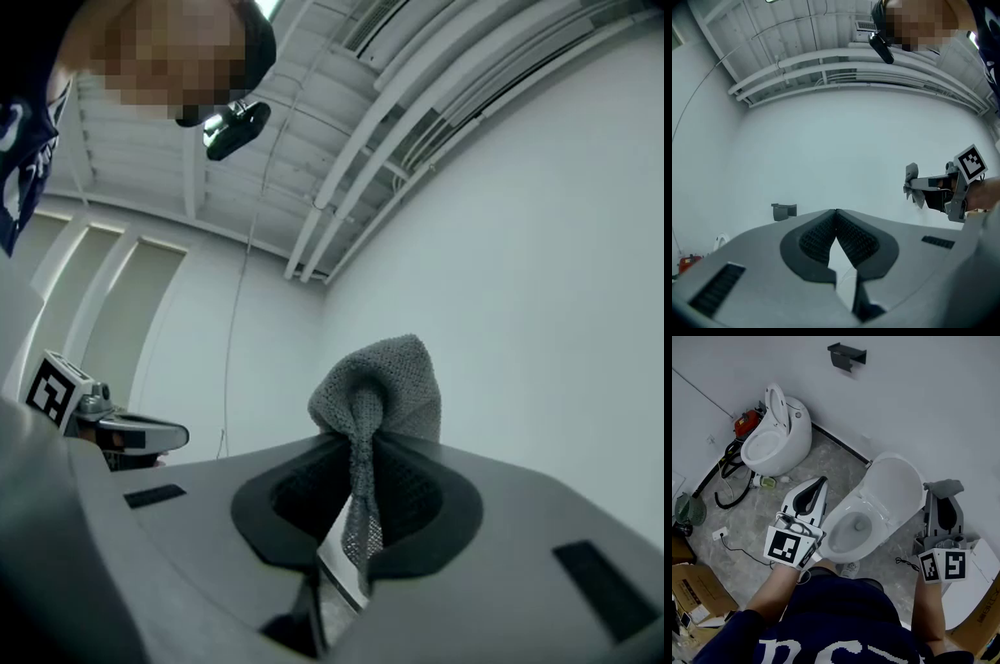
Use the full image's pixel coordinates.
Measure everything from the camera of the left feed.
camera proximity the grey cloth at (x=383, y=381) vs the surface at (x=373, y=189) = grey cloth at (x=383, y=381)
depth at the surface at (x=238, y=428) (m) = 1.61
the surface at (x=374, y=396) observed depth (m) = 0.10
the surface at (x=543, y=325) z distance from camera (m) = 0.38
the surface at (x=323, y=169) depth estimate (m) = 1.54
Euclidean the surface at (x=226, y=185)–the grey cloth at (x=383, y=381) (m) = 2.62
